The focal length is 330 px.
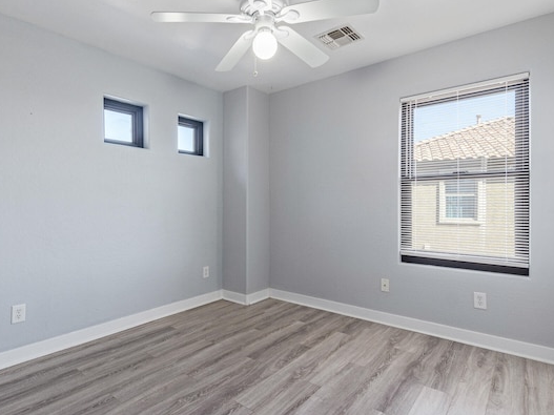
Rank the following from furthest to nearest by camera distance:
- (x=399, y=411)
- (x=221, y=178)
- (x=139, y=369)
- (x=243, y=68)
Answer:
(x=221, y=178) > (x=243, y=68) > (x=139, y=369) > (x=399, y=411)

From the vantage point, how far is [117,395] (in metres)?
1.95

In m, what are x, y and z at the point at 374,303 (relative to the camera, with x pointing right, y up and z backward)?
(0.94, -0.93, -3.31)

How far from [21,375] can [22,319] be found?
384 mm

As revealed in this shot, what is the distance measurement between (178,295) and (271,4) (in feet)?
9.19

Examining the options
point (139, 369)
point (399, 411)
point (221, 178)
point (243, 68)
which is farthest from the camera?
point (221, 178)

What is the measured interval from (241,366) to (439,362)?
4.67 feet

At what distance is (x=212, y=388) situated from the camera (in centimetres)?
207

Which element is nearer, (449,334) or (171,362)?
(171,362)

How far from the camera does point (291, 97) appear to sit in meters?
3.87

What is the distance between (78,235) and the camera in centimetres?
262

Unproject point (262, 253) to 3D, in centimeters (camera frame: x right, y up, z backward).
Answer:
(-18, -55, -399)

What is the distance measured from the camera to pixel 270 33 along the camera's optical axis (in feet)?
6.48

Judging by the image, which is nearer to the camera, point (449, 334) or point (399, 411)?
point (399, 411)

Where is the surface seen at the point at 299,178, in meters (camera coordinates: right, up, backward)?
(0.24, 0.34, -3.83)

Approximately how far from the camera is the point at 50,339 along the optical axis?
2447 millimetres

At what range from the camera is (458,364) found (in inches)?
97.3

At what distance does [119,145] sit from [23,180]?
82cm

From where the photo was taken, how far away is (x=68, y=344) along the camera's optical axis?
8.37 ft

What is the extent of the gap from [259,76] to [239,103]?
0.46 m

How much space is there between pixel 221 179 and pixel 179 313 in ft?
5.17

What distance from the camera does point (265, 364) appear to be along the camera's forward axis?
239 cm
